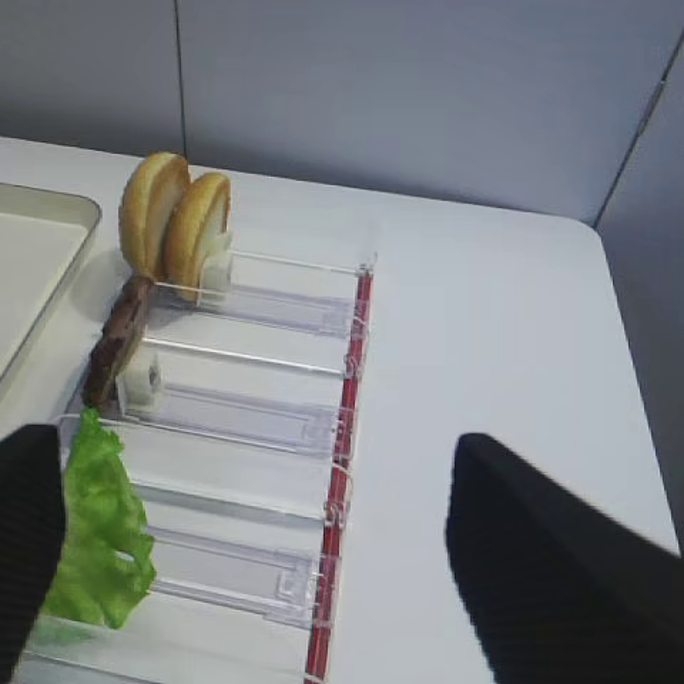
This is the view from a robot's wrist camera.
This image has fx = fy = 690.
Query: If the robot clears objects from left to right in the image, which does it pick first, the bun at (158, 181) or the red strip?
Result: the bun
Query: With a barrier placed midway between the bun and the red strip, which side of it in the image, left or right, would the arm reach to grab the bun?
Result: left
